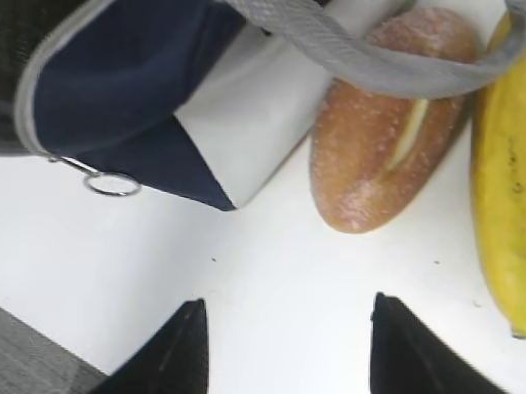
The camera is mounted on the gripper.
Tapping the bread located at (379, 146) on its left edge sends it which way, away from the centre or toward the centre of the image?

away from the centre

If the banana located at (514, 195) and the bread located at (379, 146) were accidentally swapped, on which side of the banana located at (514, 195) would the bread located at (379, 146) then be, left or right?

right

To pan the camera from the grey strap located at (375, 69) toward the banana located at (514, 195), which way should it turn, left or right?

right

